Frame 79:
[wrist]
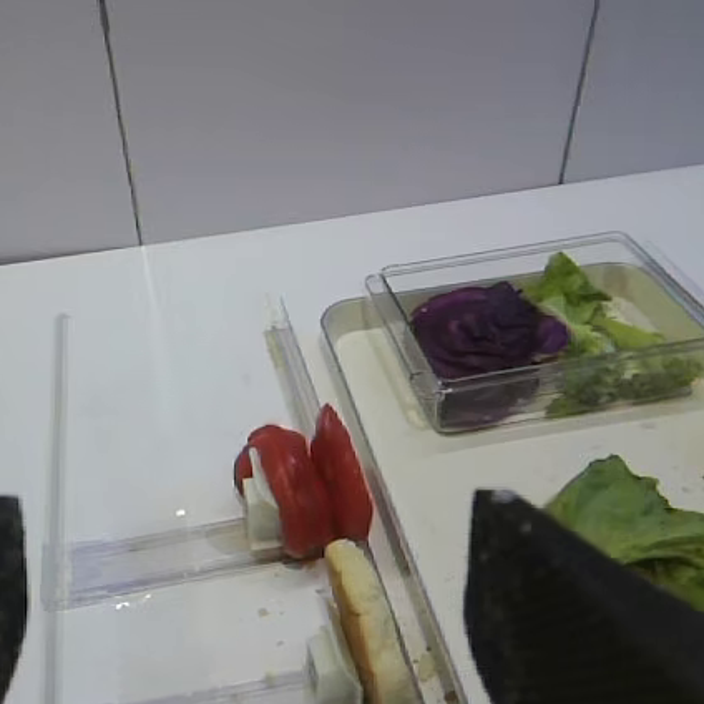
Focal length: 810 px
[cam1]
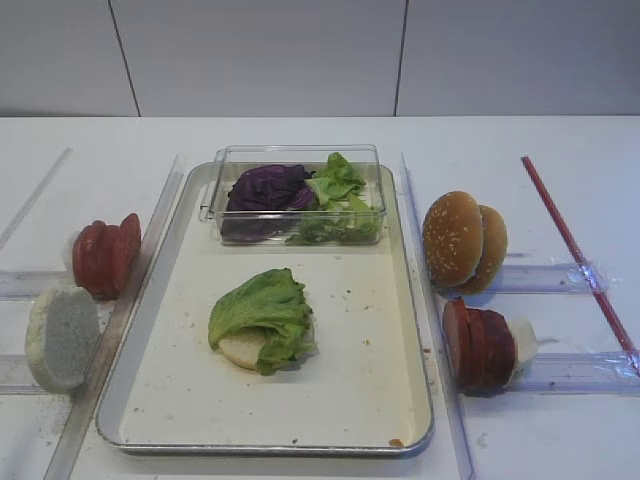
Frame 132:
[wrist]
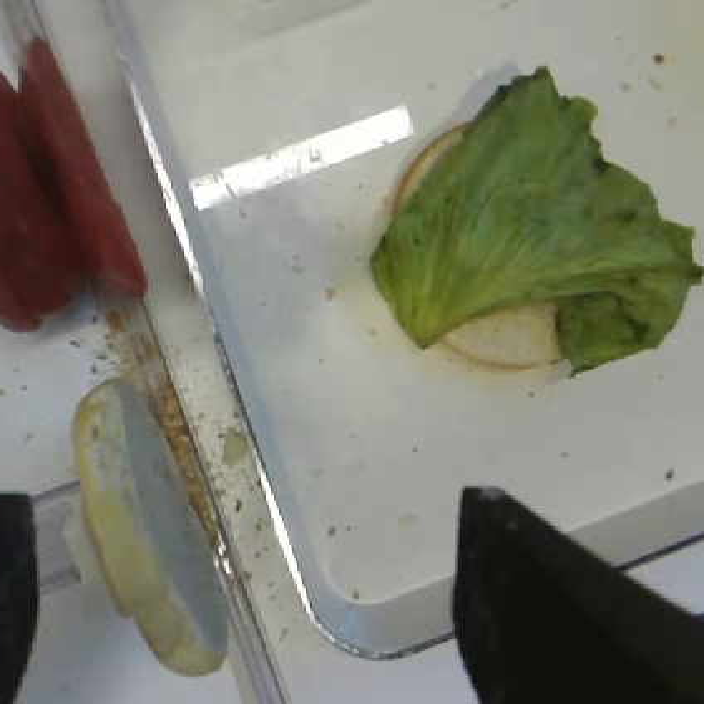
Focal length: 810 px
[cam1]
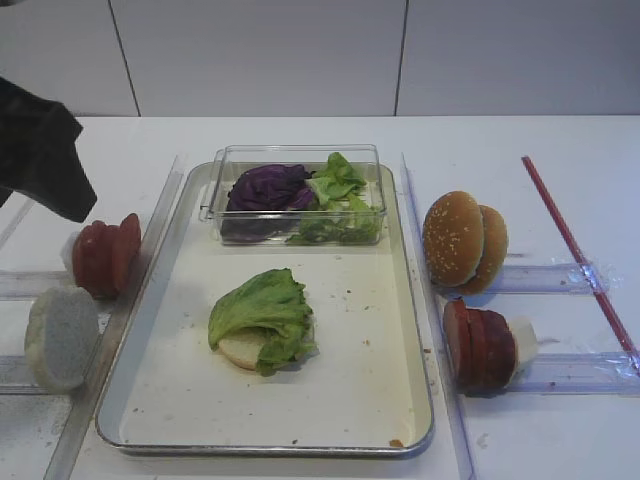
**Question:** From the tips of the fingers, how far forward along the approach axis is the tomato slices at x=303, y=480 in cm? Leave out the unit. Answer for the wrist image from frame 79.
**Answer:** 28.0

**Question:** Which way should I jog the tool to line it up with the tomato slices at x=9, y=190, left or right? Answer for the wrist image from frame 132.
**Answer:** left

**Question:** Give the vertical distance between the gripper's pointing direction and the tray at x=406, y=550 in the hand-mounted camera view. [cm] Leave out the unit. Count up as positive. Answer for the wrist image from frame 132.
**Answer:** -10.7

